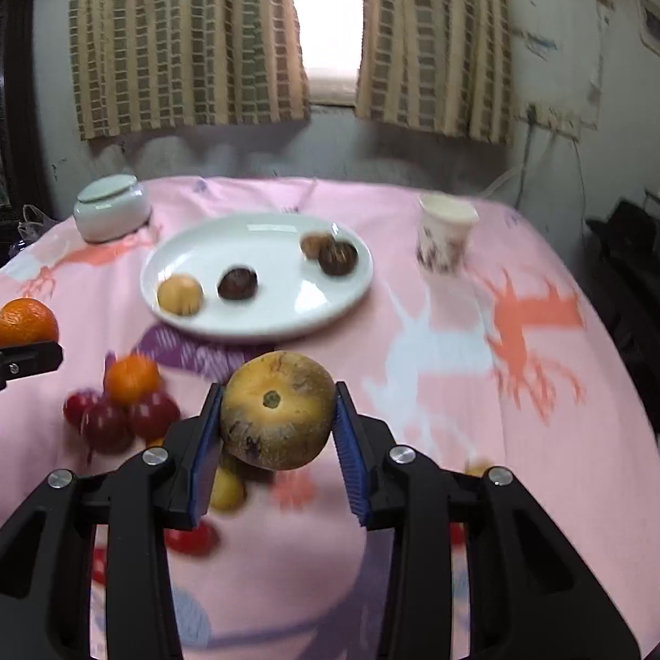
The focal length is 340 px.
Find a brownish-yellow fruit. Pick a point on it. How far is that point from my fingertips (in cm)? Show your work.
Where the fingertips would meet: at (283, 399), depth: about 12.9 cm
Brownish-yellow fruit: at (280, 400), depth: about 10.1 cm
Forward = object depth - fingertip depth = 10.1 - 12.9 = -2.8 cm
Right of the fingertips: about -0.1 cm
Down from the fingertips: about -0.8 cm
Distance = sqrt(forward^2 + right^2 + down^2) = sqrt((-2.8)^2 + (-0.1)^2 + (-0.8)^2) = 2.9 cm
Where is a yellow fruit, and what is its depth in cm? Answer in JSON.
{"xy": [228, 491], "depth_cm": 17.7}
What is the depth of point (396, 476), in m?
0.068
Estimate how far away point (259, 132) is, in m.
1.016
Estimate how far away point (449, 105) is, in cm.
65.9
